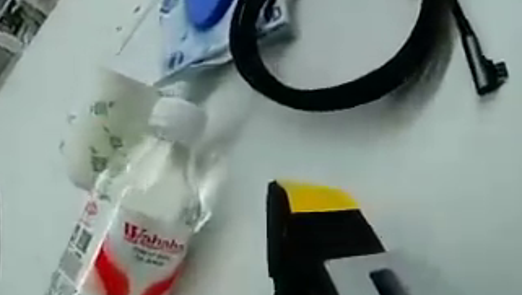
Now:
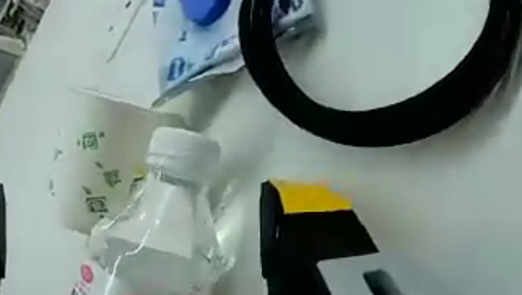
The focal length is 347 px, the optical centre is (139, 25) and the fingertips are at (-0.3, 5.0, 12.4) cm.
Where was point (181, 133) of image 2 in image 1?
[179, 102]
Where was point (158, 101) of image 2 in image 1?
[159, 83]
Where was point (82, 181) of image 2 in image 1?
[90, 142]
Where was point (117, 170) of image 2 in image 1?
[120, 136]
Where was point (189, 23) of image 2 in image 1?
[190, 27]
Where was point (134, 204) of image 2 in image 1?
[134, 158]
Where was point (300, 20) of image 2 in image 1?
[277, 27]
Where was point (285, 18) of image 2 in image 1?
[266, 25]
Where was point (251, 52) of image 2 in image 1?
[237, 49]
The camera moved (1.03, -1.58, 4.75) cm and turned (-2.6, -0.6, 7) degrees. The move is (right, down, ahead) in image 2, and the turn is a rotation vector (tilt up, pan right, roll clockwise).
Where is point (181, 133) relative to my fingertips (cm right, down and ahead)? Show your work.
Match in image 1: (179, 102)
Lens distortion: small
Without the rotation = (179, 102) rotated by (2.6, 0.6, -7) degrees = (190, 80)
Parallax in y = 80 - 133 = -53 px
Pixels from centre = 80 - 25 = 55 px
Depth = (focal length * move down - pixels from centre * move ahead) / parallax = (347 * (-1.58) - 55 * 4.75) / (-53) = (-548.26 - 261.25) / (-53) = -809.51 / (-53) = 15.3 cm
Right of the camera = (x - centre x) * depth / focal length = (181 - 139) * 15.3 / 347 = 1.9 cm
Down from the camera = (y - centre y) * depth / focal length = (133 - 25) * 15.3 / 347 = 4.8 cm
From the fingertips = (right, down, depth) - fingertips = (1.9, 4.8, 15.3) - (-0.3, 5.0, 12.4) = (2.2, -0.2, 2.9) cm
Between the fingers? no
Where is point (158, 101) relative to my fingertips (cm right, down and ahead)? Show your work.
Match in image 1: (159, 83)
Lens distortion: small
Without the rotation = (159, 83) rotated by (2.6, 0.6, -7) degrees = (168, 64)
Parallax in y = 64 - 101 = -37 px
Pixels from centre = 64 - 25 = 39 px
Depth = (focal length * move down - pixels from centre * move ahead) / parallax = (347 * (-1.58) - 39 * 4.75) / (-37) = (-548.26 - 185.25) / (-37) = -733.51 / (-37) = 19.8 cm
Right of the camera = (x - centre x) * depth / focal length = (158 - 139) * 19.8 / 347 = 1.1 cm
Down from the camera = (y - centre y) * depth / focal length = (101 - 25) * 19.8 / 347 = 4.3 cm
From the fingertips = (right, down, depth) - fingertips = (1.1, 4.3, 19.8) - (-0.3, 5.0, 12.4) = (1.4, -0.7, 7.4) cm
Between the fingers? no
